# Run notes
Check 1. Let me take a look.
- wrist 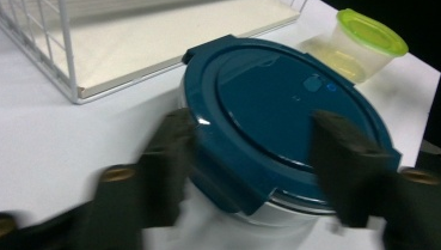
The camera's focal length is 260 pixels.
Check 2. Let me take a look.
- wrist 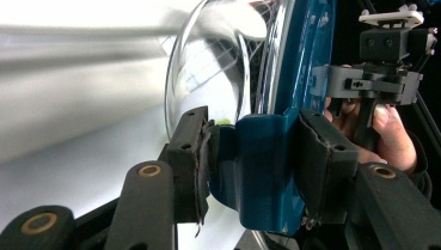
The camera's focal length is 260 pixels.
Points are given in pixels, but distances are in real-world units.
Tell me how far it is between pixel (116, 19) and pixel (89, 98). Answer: 6.2 inches
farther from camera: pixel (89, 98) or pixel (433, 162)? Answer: Pixel (433, 162)
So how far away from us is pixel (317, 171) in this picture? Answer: 3.1 inches
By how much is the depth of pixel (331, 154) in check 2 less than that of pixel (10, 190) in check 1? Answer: 3.2 inches
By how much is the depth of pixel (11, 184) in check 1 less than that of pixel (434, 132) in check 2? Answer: 32.7 inches
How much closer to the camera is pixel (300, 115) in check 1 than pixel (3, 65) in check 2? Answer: 3.5 inches
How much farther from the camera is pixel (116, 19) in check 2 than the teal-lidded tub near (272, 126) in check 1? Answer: 9.8 inches
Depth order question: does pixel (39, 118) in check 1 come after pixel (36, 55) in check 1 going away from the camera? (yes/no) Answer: No
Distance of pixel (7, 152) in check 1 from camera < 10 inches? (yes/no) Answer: Yes
